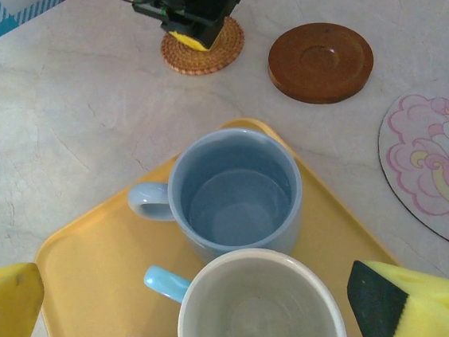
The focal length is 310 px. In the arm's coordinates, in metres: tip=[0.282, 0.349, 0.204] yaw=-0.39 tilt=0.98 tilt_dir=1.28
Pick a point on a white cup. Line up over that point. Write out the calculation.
White cup: pixel (262, 315)
Where the gripper would land: (226, 310)
Gap right in the image ≈ 0.026 m
Gap up in the image ≈ -0.001 m
Image right, in the arm's axes = (cos(yaw), sin(yaw)) = (cos(-0.39), sin(-0.39)) = (0.925, -0.380)
Image up, in the arm's axes = (-sin(yaw), cos(yaw)) = (0.380, 0.925)
Move = gap right · image right + gap up · image up = 0.026 · (0.925, -0.380) + (-0.001) · (0.380, 0.925) = (0.024, -0.011) m
Target = tip + move = (0.282, 0.349) + (0.024, -0.011) = (0.306, 0.338) m
Distance to move = √(0.024² + (-0.011)²) = 0.026 m
Already lined up (within 0.02 m)? 0.026 ≥ 0.02, so no
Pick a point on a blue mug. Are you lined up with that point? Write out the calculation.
Blue mug: pixel (236, 190)
Where the gripper would land: (226, 310)
Gap right in the image ≈ 0.014 m
Gap up in the image ≈ 0.104 m
Image right, in the arm's axes = (cos(yaw), sin(yaw)) = (cos(-0.39), sin(-0.39)) = (0.925, -0.380)
Image up, in the arm's axes = (-sin(yaw), cos(yaw)) = (0.380, 0.925)
Move = gap right · image right + gap up · image up = 0.014 · (0.925, -0.380) + 0.104 · (0.380, 0.925) = (0.052, 0.091) m
Target = tip + move = (0.282, 0.349) + (0.052, 0.091) = (0.334, 0.440) m
Distance to move = √(0.052² + 0.091²) = 0.105 m
Lined up (within 0.02 m)? 0.105 ≥ 0.02, so no
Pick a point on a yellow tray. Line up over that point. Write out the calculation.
Yellow tray: pixel (98, 263)
Where the gripper would land: (226, 310)
Gap right in the image ≈ -0.119 m
Gap up in the image ≈ 0.046 m
Image right, in the arm's axes = (cos(yaw), sin(yaw)) = (cos(-0.39), sin(-0.39)) = (0.925, -0.380)
Image up, in the arm's axes = (-sin(yaw), cos(yaw)) = (0.380, 0.925)
Move = gap right · image right + gap up · image up = -0.119 · (0.925, -0.380) + 0.046 · (0.380, 0.925) = (-0.093, 0.088) m
Target = tip + move = (0.282, 0.349) + (-0.093, 0.088) = (0.189, 0.437) m
Distance to move = √((-0.093)² + 0.088²) = 0.128 m
Already lined up (within 0.02 m)? 0.128 ≥ 0.02, so no
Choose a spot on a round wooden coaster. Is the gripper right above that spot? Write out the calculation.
Round wooden coaster: pixel (321, 61)
Where the gripper would land: (226, 310)
Gap right in the image ≈ 0.120 m
Gap up in the image ≈ 0.248 m
Image right, in the arm's axes = (cos(yaw), sin(yaw)) = (cos(-0.39), sin(-0.39)) = (0.925, -0.380)
Image up, in the arm's axes = (-sin(yaw), cos(yaw)) = (0.380, 0.925)
Move = gap right · image right + gap up · image up = 0.120 · (0.925, -0.380) + 0.248 · (0.380, 0.925) = (0.205, 0.184) m
Target = tip + move = (0.282, 0.349) + (0.205, 0.184) = (0.487, 0.533) m
Distance to move = √(0.205² + 0.184²) = 0.275 m
Lined up (within 0.02 m)? 0.275 ≥ 0.02, so no
